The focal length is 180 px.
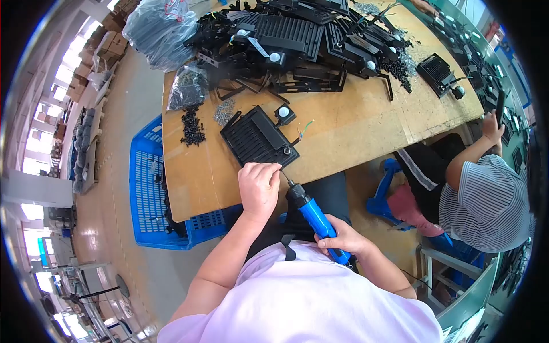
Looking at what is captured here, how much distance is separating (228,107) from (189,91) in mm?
155

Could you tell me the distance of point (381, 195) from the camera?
0.914 metres

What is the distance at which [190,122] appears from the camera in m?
0.507

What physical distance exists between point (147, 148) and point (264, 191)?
2.962 ft

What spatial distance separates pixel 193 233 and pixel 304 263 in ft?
1.369

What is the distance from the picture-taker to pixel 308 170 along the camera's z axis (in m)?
0.411

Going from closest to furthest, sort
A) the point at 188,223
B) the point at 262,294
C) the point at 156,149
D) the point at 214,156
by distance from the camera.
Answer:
1. the point at 262,294
2. the point at 214,156
3. the point at 188,223
4. the point at 156,149

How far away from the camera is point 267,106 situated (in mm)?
456

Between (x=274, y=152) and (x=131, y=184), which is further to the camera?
(x=131, y=184)

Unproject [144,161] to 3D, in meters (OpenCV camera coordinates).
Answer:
(-0.739, -0.075, 0.814)

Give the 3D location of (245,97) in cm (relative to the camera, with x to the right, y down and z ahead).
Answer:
(-8.0, -22.6, 47.8)

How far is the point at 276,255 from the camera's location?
382 millimetres

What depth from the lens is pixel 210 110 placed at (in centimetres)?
49.7

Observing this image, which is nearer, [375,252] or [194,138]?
[375,252]

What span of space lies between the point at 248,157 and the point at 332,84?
0.300 m

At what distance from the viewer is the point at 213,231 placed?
70.4cm

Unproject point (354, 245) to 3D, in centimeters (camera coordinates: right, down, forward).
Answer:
(17.6, 15.2, 32.9)

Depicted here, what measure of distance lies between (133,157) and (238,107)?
0.732 meters

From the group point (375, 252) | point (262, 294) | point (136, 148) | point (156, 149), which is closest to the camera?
point (262, 294)

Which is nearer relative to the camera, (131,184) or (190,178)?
(190,178)

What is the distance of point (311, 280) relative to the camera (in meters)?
0.245

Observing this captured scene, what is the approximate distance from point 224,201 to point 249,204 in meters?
0.128

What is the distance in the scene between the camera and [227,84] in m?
0.474
